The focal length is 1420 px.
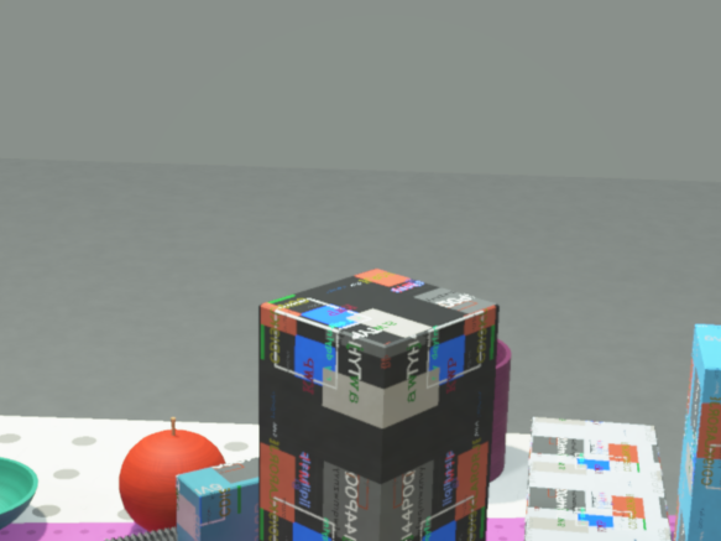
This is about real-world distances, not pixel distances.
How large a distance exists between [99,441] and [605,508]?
36.3 cm

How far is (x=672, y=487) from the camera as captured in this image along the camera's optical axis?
2.73m

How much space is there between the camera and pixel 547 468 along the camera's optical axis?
29.49 inches

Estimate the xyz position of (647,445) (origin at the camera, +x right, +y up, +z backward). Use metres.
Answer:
(0.158, -0.096, -0.781)

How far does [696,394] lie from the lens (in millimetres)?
621

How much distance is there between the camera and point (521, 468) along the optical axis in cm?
89.7

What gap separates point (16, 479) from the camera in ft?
2.72

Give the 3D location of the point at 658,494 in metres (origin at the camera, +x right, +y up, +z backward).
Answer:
(0.152, -0.114, -0.722)

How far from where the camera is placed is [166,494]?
77.1cm

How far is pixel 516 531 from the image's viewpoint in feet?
2.67

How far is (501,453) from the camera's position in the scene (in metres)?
0.88

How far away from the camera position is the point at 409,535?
0.56 meters

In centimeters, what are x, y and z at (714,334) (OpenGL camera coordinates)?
(15.9, -2.9, -63.4)
